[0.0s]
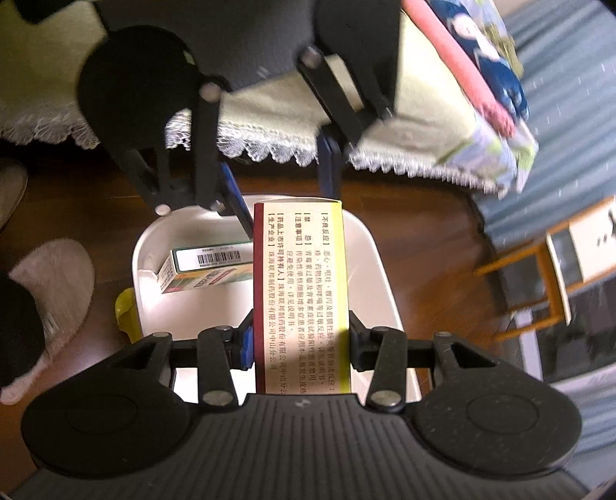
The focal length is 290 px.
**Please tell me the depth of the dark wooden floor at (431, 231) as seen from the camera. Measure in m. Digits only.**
1.026

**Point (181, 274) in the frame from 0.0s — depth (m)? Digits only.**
0.201

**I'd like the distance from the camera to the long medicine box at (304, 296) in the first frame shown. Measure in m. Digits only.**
0.119

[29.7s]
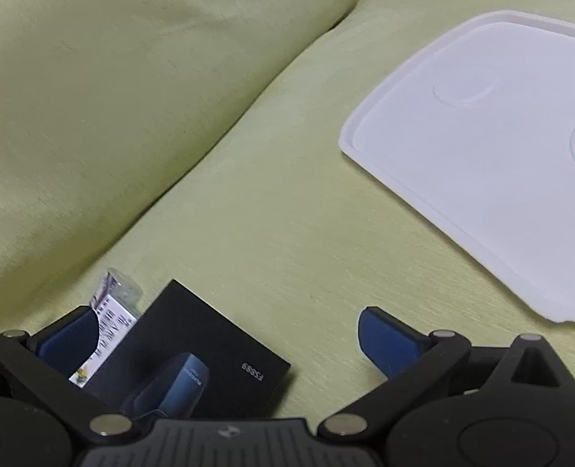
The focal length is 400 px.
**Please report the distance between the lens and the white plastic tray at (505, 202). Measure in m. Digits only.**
0.202

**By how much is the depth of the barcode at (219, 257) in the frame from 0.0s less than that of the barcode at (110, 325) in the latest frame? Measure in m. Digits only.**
0.101

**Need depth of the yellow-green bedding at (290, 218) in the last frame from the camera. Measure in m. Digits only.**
0.315

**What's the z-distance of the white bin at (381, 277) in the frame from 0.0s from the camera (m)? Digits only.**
0.290

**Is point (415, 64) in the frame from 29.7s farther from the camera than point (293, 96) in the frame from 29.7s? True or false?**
False.

